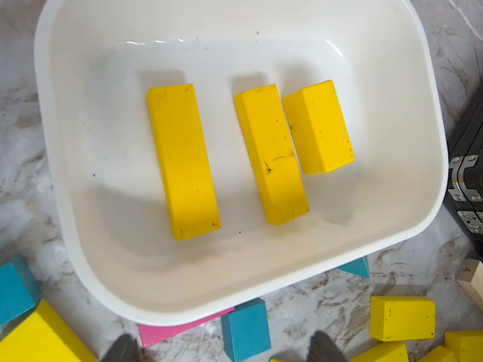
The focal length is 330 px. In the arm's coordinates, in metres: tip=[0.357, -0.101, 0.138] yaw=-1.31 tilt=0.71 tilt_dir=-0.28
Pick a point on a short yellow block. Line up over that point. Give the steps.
Short yellow block: pixel (314, 111)
Spot straight below the gripper: (167, 293)
Error right in the image ~ 0.106 m
Error up in the image ~ 0.099 m
Image right, in the arm's axes = (cos(yaw), sin(yaw)) = (cos(-1.31), sin(-1.31)) = (0.258, -0.966)
Image up, in the arm's axes = (-sin(yaw), cos(yaw)) = (0.966, 0.258)
Move = error right * image right + error up * image up = 0.106 * (0.258, -0.966) + 0.099 * (0.966, 0.258) = (0.123, -0.077) m
Goal = tip + move = (0.357, -0.101) + (0.123, -0.077) = (0.480, -0.178) m
Length of the move = sqrt(0.123**2 + (-0.077)**2) = 0.145 m
Lined up before moving (within 0.02 m)? 0.145 >= 0.02, so no
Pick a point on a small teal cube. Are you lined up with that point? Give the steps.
Small teal cube: pixel (245, 325)
Spot straight below the gripper: (167, 293)
Error right in the image ~ 0.062 m
Error up in the image ~ -0.033 m
Image right, in the arm's axes = (cos(yaw), sin(yaw)) = (cos(-1.31), sin(-1.31)) = (0.258, -0.966)
Image up, in the arm's axes = (-sin(yaw), cos(yaw)) = (0.966, 0.258)
Move = error right * image right + error up * image up = 0.062 * (0.258, -0.966) + (-0.033) * (0.966, 0.258) = (-0.016, -0.068) m
Goal = tip + move = (0.357, -0.101) + (-0.016, -0.068) = (0.341, -0.169) m
Length of the move = sqrt((-0.016)**2 + (-0.068)**2) = 0.070 m
Lined up (within 0.02 m)? 0.070 >= 0.02, so no
